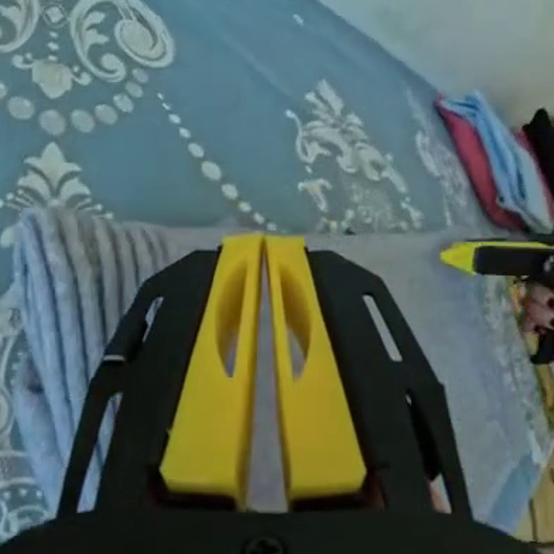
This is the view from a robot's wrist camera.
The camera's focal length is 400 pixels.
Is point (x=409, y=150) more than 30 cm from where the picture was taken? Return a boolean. True
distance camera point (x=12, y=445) About 14 cm.
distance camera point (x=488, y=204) Its depth is about 75 cm.
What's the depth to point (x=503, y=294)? It's 66 cm away.
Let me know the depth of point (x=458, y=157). It's about 80 cm away.
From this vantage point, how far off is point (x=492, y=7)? Maybe 68 cm.
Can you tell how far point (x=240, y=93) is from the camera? The depth is 34 cm.
